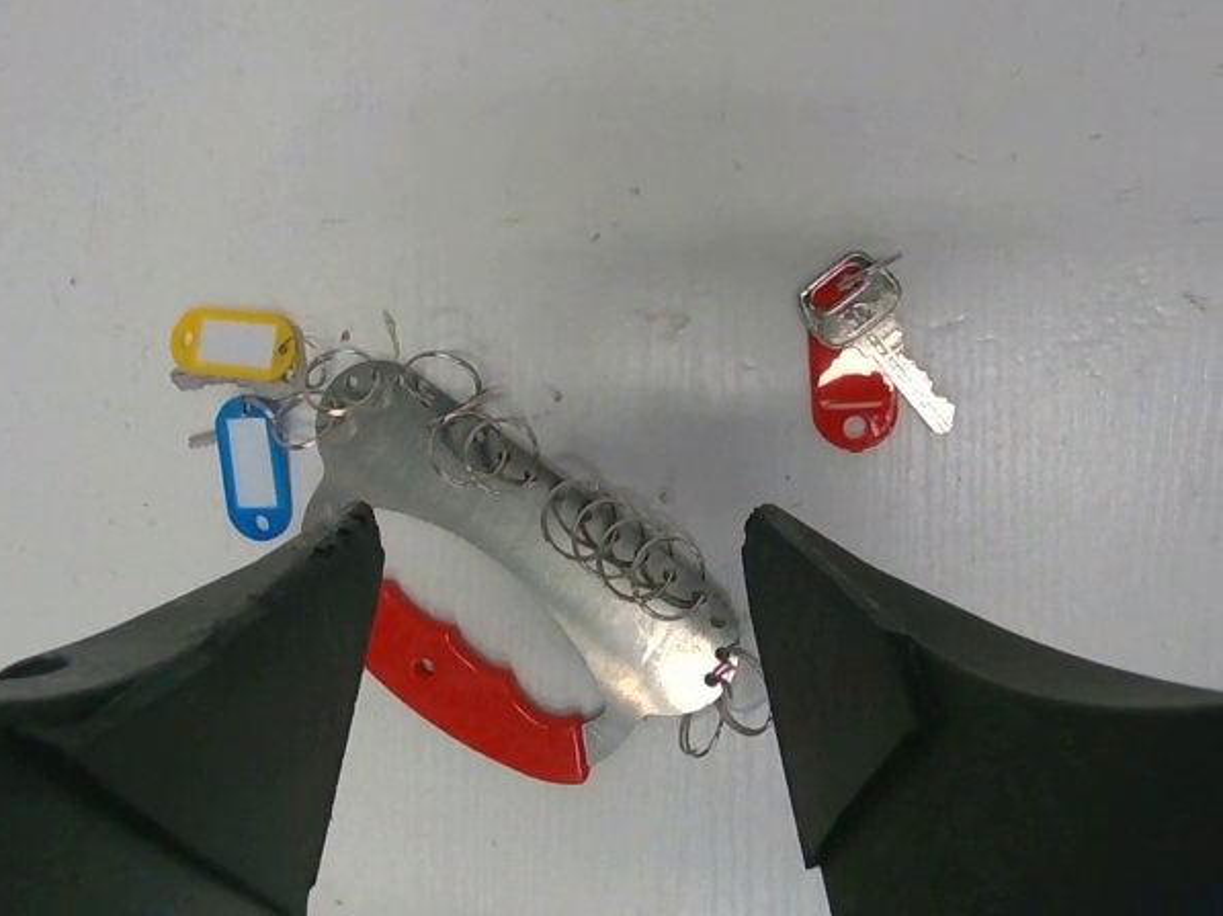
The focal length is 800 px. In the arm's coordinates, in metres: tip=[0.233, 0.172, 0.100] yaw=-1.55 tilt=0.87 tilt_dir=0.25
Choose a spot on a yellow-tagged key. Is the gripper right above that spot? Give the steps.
Yellow-tagged key: pixel (214, 341)
Where the gripper would land: (643, 478)
Gap right in the picture ≈ -0.143 m
Gap up in the picture ≈ 0.042 m
Picture right, in the arm's axes = (cos(yaw), sin(yaw)) = (cos(-1.55), sin(-1.55)) = (0.021, -1.000)
Picture up, in the arm's axes = (-sin(yaw), cos(yaw)) = (1.000, 0.021)
Move = gap right × picture right + gap up × picture up = -0.143 × (0.021, -1.000) + 0.042 × (1.000, 0.021) = (0.039, 0.144) m
Goal = tip + move = (0.233, 0.172) + (0.039, 0.144) = (0.272, 0.316) m
Length of the move = √(0.039² + 0.144²) = 0.149 m
Lined up (within 0.02 m)? 0.149 ≥ 0.02, so no
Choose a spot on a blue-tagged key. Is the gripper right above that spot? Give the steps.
Blue-tagged key: pixel (255, 464)
Where the gripper would land: (643, 478)
Gap right in the picture ≈ -0.129 m
Gap up in the picture ≈ 0.001 m
Picture right, in the arm's axes = (cos(yaw), sin(yaw)) = (cos(-1.55), sin(-1.55)) = (0.021, -1.000)
Picture up, in the arm's axes = (-sin(yaw), cos(yaw)) = (1.000, 0.021)
Move = gap right × picture right + gap up × picture up = -0.129 × (0.021, -1.000) + 0.001 × (1.000, 0.021) = (-0.002, 0.129) m
Goal = tip + move = (0.233, 0.172) + (-0.002, 0.129) = (0.231, 0.301) m
Length of the move = √((-0.002)² + 0.129²) = 0.129 m
Lined up (within 0.02 m)? 0.129 ≥ 0.02, so no
